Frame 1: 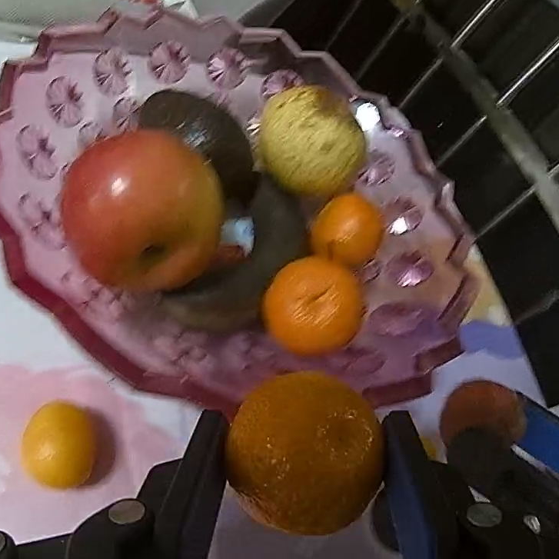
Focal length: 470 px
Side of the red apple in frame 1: left.
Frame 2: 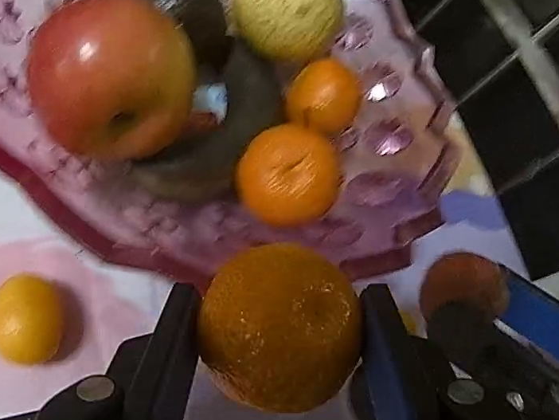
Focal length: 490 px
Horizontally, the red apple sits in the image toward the left.
